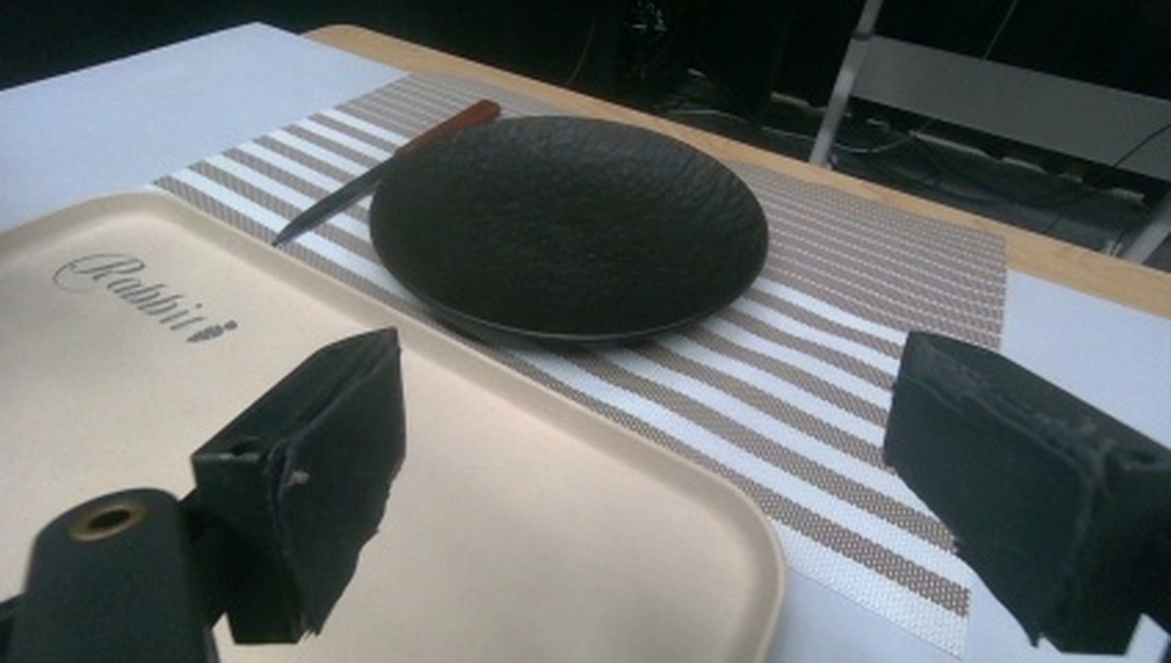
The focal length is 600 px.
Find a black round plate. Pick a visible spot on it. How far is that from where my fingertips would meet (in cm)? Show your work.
Where the fingertips would meet: pixel (632, 366), depth ≈ 11.2 cm
Black round plate: pixel (567, 227), depth ≈ 33.0 cm
Forward = object depth - fingertip depth = 33.0 - 11.2 = 21.8 cm
Right of the fingertips ≈ -1.8 cm
Down from the fingertips ≈ -6.3 cm
Straight-line distance = √(forward² + right² + down²) = √(21.8² + (-1.8)² + (-6.3)²) = 22.8 cm
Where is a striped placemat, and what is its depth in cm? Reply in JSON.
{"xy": [758, 390], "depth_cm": 26.4}
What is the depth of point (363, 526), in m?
0.079
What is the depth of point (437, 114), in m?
0.442
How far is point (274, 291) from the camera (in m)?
0.285
